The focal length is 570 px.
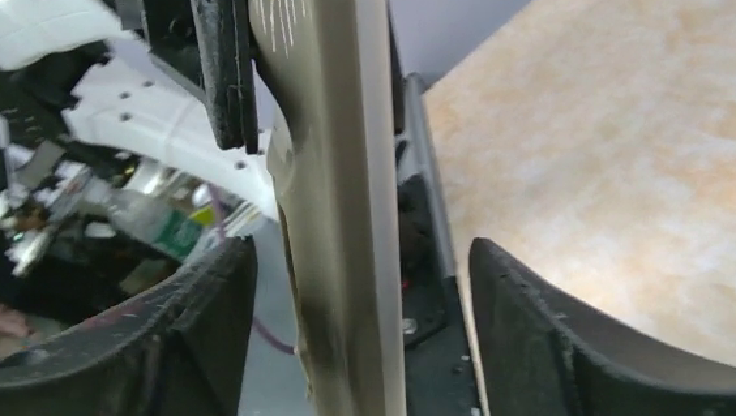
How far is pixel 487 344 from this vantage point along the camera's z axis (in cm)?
12.3

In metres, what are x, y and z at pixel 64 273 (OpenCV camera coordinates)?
(-1.580, 0.336, 2.967)

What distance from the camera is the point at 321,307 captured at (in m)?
0.125

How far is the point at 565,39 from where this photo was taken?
1.812 feet

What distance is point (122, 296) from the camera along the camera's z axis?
3.164 metres

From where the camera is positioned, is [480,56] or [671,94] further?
[480,56]

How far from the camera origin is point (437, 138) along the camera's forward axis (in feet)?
2.090

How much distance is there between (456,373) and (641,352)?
0.382 metres

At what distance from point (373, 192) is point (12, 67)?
42.1 centimetres

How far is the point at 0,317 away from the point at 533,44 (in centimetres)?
332.0

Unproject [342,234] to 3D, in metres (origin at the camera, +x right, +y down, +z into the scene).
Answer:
(-0.005, 0.005, 0.108)

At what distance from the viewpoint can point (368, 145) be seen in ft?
0.325

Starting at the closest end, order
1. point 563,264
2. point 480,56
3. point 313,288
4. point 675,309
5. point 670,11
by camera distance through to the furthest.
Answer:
point 313,288
point 675,309
point 563,264
point 670,11
point 480,56

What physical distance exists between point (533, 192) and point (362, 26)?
0.416m

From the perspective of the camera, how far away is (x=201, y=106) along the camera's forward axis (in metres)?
0.470

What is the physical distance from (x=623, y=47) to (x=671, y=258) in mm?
218

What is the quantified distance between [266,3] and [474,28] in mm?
673

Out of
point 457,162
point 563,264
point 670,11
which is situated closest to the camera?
point 563,264

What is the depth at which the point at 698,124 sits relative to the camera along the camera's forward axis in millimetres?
389

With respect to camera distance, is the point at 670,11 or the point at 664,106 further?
the point at 670,11

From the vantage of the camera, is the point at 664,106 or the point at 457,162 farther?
the point at 457,162

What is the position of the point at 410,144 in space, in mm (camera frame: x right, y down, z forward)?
(50, -76, 663)

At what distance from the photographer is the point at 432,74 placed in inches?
30.26
